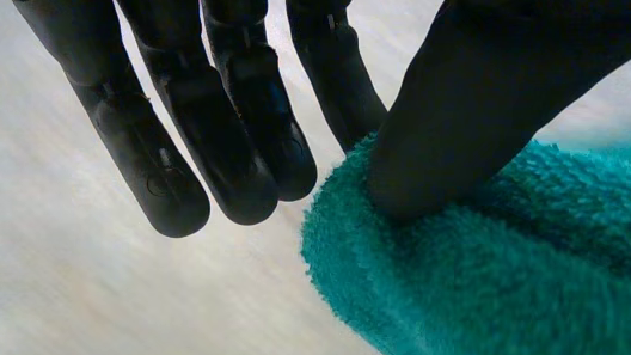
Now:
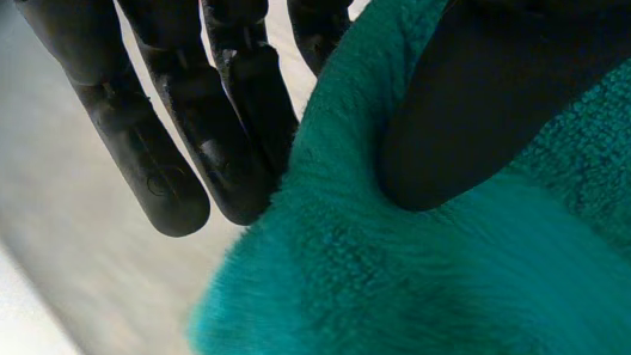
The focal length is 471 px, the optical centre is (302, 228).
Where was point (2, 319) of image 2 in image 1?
out of view
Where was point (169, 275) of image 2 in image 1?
out of view
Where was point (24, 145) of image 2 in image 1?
out of view
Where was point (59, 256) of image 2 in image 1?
out of view
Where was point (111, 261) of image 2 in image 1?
out of view
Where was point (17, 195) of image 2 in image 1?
out of view
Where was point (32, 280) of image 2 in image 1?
out of view
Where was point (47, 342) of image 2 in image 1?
out of view
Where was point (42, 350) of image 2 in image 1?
out of view
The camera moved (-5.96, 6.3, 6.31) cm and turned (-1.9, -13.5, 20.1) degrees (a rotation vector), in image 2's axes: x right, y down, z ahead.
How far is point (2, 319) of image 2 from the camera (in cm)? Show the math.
In image 1: out of view, so can't triangulate
Depth: about 73.5 cm
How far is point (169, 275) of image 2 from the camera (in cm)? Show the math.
In image 1: out of view, so can't triangulate
Depth: about 69.7 cm
